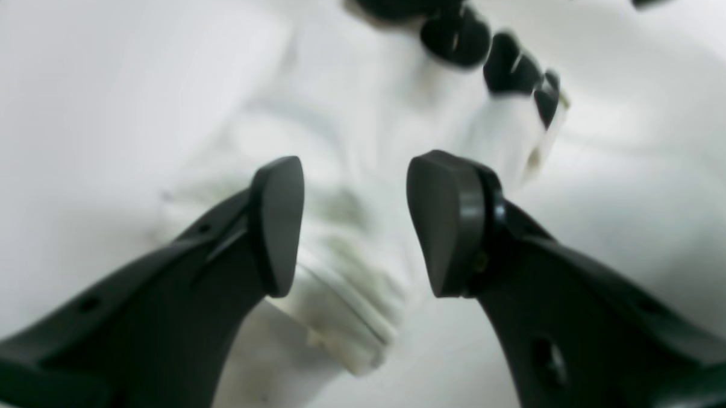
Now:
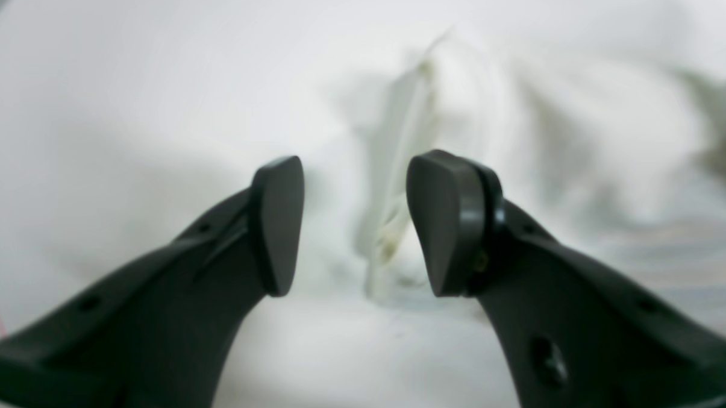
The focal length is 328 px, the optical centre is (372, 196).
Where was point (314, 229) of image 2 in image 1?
[183, 189]
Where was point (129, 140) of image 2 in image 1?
[3, 128]
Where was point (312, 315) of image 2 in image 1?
hidden
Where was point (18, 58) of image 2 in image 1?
out of view
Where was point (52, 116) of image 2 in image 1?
out of view
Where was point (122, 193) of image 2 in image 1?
out of view
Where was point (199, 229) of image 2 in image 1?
on the gripper
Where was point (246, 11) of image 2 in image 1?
out of view
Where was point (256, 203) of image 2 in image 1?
on the gripper
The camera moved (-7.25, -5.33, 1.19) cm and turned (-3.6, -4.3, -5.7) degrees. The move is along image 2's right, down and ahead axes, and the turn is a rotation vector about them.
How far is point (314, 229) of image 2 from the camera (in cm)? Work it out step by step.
Same point in image 1: (183, 189)
Lens distortion: small
Without the rotation = (183, 189) rotated by (3.6, 4.3, 5.7) degrees = (216, 152)
Parallax in x = 216 − 314 = -98 px
Pixels from centre = 216 − 372 = -156 px
Depth = (focal length × move right − pixels from centre × move ahead) / parallax = (328 × (-7.25) − (-156) × 1.19) / (-98) = (-2378 − (-185.64)) / (-98) = -2192.36 / (-98) = 22.4 cm
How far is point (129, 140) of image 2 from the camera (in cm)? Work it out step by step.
Same point in image 1: (3, 128)
Lens distortion: too large to triangulate
Depth ≈ 25.6 cm
